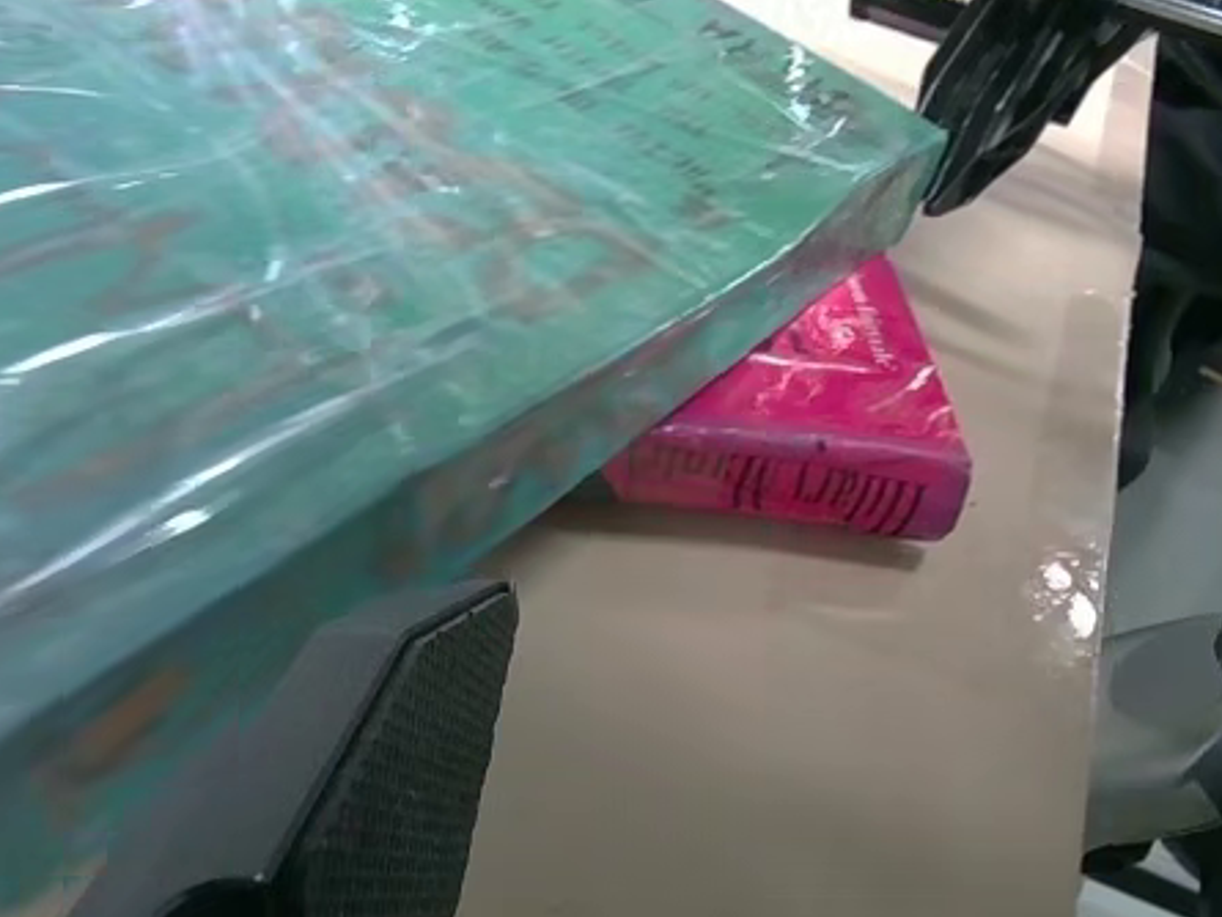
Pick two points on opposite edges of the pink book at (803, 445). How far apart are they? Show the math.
Real size: about 4.3 cm
Endpoints: (739, 363), (873, 533)
Apparent size = sqrt((873 - 739)^2 + (533 - 363)^2) = 216 px
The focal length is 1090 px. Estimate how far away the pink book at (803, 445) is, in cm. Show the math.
Distance from the camera = focal length * real size / apparent size = 1090 * 4.3 / 216 = 21.7 cm
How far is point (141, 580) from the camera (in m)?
0.117
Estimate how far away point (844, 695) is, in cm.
19.4
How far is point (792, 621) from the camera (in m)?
0.202
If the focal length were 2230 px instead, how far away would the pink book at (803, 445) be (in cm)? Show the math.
Distance from the camera = focal length * real size / apparent size = 2230 * 4.3 / 216 = 44.4 cm
